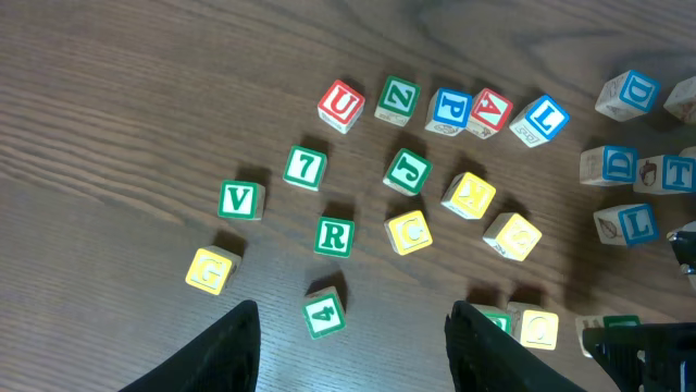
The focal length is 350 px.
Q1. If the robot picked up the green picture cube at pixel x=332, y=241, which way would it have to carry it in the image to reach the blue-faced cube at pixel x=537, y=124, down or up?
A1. up

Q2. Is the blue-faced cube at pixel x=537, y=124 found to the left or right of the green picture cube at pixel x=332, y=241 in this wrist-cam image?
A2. right

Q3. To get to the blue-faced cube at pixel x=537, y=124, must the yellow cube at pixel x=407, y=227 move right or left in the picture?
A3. right

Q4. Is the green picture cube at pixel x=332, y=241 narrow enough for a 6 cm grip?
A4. yes

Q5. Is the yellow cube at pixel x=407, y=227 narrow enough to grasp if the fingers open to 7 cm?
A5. yes

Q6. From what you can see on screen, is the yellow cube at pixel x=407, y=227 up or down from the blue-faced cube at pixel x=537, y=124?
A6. down

